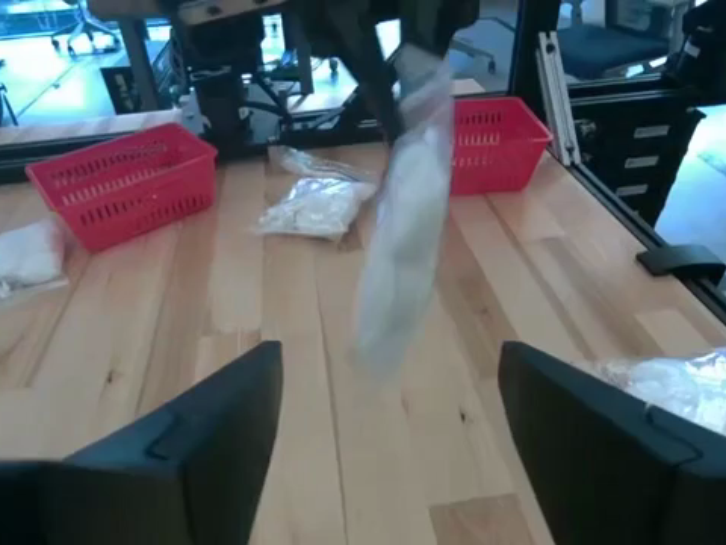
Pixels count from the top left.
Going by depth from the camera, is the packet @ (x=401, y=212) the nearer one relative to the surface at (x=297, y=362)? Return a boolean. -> true
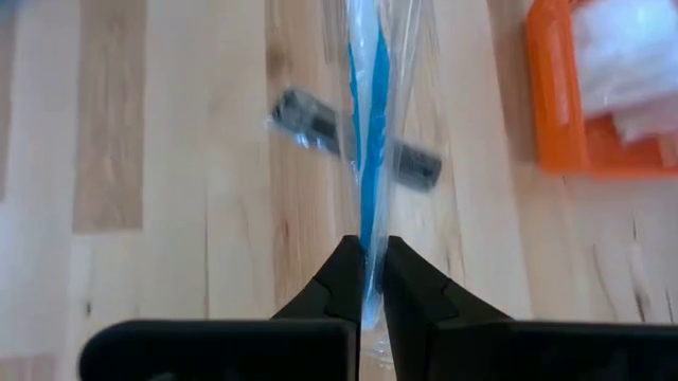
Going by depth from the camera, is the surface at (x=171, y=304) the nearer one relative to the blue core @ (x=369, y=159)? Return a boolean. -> false
